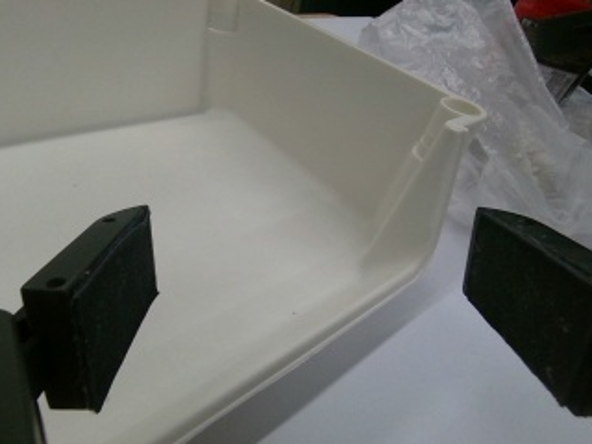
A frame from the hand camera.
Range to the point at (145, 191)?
Approx. 8.2 in
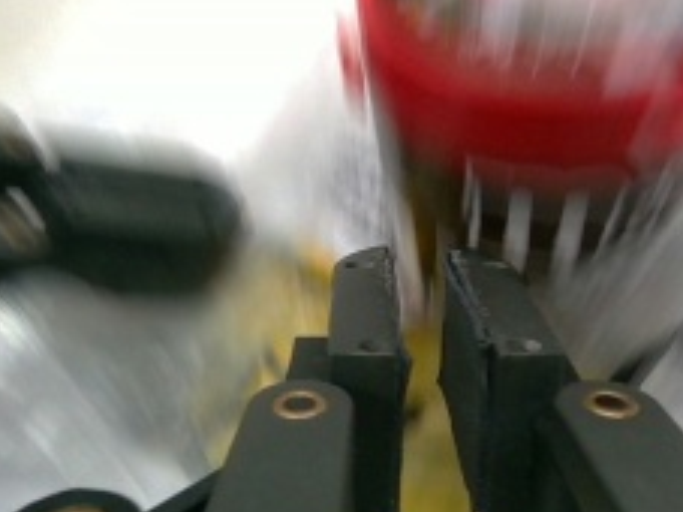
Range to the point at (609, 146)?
Approx. 3.6 in
